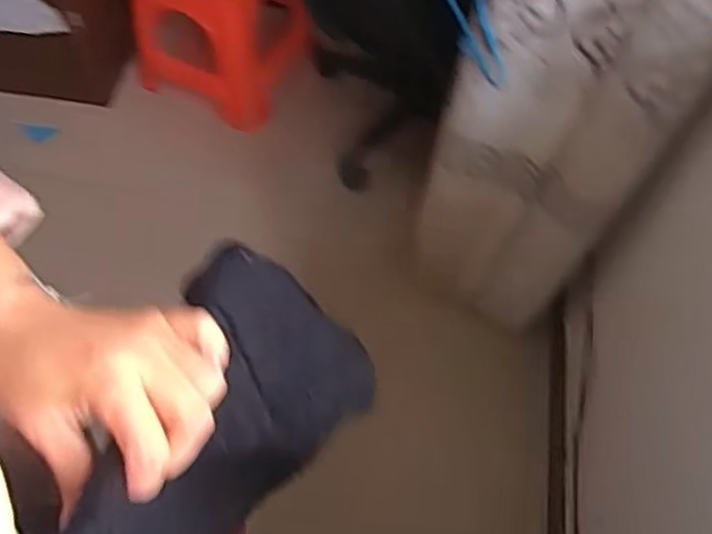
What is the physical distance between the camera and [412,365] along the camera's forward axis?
4.736ft

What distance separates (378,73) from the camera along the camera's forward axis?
159.5 cm

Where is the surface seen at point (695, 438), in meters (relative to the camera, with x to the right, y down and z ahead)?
(0.463, 0.233, 0.990)

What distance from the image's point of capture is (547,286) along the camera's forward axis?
4.117 feet

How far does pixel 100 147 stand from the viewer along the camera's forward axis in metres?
1.658

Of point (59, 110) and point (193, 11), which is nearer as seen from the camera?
point (193, 11)

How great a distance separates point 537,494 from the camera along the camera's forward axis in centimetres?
122.3

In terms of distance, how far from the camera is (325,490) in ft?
4.891

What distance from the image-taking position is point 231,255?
0.399 m

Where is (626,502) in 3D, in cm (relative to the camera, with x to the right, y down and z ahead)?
(38.0, 33.0, 102.6)

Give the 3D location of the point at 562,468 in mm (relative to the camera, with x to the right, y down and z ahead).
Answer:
(334, 325, 1177)

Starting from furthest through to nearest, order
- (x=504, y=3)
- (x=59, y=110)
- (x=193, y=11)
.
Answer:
(x=59, y=110)
(x=193, y=11)
(x=504, y=3)

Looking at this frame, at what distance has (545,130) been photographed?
92.5cm

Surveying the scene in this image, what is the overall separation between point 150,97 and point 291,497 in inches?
37.49

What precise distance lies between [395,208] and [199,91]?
0.503m

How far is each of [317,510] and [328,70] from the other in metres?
0.957

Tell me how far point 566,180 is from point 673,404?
1.168 feet

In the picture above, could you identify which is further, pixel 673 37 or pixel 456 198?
pixel 456 198

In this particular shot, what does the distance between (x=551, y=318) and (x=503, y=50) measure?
57.4 cm

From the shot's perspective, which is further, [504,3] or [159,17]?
[159,17]

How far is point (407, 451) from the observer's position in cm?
142.1

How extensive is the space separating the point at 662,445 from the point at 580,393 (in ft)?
0.556

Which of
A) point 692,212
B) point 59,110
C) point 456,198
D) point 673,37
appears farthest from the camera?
point 59,110
